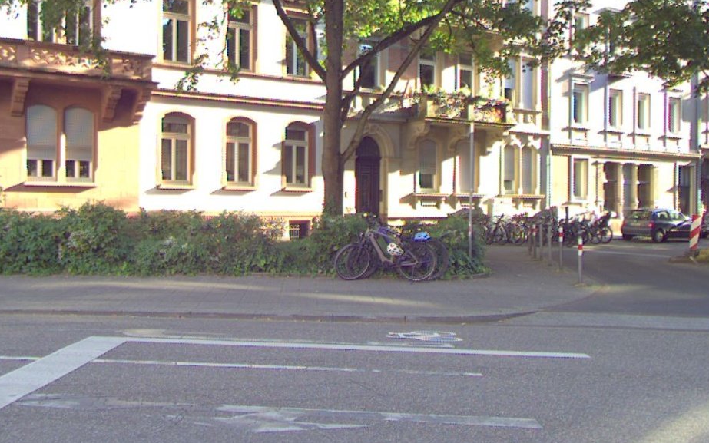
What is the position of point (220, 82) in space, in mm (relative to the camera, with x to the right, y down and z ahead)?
(-4551, -4548, 25189)

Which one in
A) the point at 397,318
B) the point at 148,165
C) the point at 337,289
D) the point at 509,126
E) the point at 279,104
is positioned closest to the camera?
the point at 397,318

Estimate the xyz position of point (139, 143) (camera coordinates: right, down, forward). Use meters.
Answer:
(-6.87, -2.40, 23.39)

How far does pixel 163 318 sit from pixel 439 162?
905 inches

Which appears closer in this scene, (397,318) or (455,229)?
(397,318)

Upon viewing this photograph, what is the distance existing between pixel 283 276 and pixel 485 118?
768 inches

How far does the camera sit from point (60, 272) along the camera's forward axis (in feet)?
45.6

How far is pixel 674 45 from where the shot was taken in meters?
19.0

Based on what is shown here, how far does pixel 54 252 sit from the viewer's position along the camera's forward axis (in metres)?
14.4

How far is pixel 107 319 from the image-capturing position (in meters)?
9.37

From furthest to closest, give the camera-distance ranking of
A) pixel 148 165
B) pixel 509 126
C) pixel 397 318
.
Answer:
pixel 509 126 > pixel 148 165 > pixel 397 318

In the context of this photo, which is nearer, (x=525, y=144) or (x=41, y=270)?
(x=41, y=270)

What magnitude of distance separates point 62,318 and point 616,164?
34.4 m

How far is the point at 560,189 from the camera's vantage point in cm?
3661

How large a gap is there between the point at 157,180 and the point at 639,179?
2729 centimetres

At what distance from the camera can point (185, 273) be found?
14.0 metres

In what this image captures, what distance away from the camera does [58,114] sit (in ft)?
70.8

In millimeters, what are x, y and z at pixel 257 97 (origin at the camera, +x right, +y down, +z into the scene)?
(-3392, -4140, 26059)

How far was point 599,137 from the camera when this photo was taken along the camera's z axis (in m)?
38.4

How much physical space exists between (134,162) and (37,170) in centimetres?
300

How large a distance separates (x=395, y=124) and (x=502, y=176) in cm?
672

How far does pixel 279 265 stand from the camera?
1468 centimetres

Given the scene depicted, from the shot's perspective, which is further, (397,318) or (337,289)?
(337,289)
